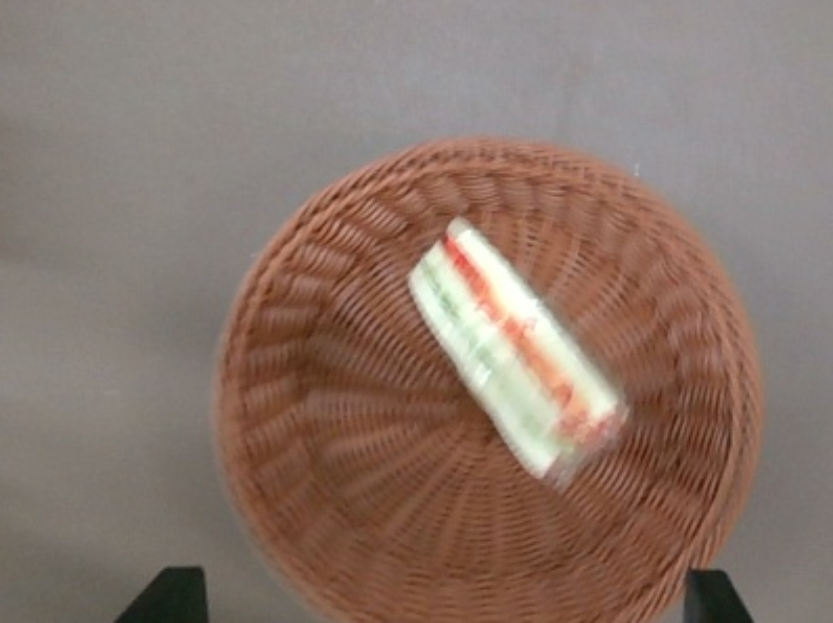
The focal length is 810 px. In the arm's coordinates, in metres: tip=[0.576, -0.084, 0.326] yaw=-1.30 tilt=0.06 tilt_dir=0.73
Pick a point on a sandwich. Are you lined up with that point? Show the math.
Sandwich: pixel (518, 350)
Going straight down, the gripper lands at: (496, 384)
Offset right in the image: about 0.010 m
Offset up in the image: about 0.016 m
Image right, in the arm's axes = (cos(yaw), sin(yaw)) = (cos(-1.30), sin(-1.30)) = (0.267, -0.964)
Image up, in the arm's axes = (-sin(yaw), cos(yaw)) = (0.964, 0.267)
Move = offset right * image right + offset up * image up = 0.010 * (0.267, -0.964) + 0.016 * (0.964, 0.267) = (0.018, -0.005) m
New position = tip + move = (0.576, -0.084) + (0.018, -0.005) = (0.594, -0.089) m
Length of the move = sqrt(0.018^2 + (-0.005)^2) = 0.019 m
Lined up (within 0.02 m)? 0.019 < 0.02, so yes
